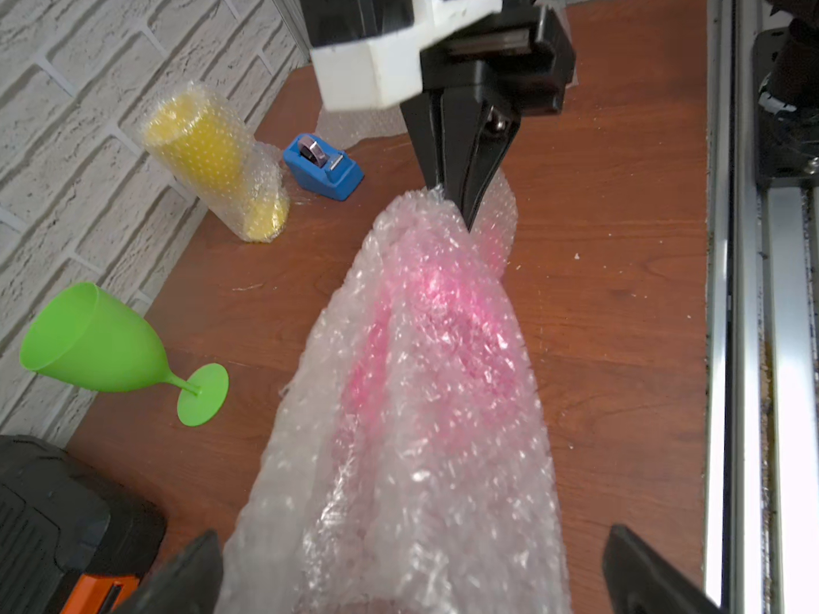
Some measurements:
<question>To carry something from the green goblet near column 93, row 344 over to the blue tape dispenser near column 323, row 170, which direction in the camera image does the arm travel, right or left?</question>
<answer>right</answer>
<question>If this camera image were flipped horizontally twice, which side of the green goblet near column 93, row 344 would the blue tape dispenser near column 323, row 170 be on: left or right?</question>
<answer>right</answer>
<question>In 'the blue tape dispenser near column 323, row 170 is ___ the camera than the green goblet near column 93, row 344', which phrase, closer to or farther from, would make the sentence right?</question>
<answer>farther from</answer>
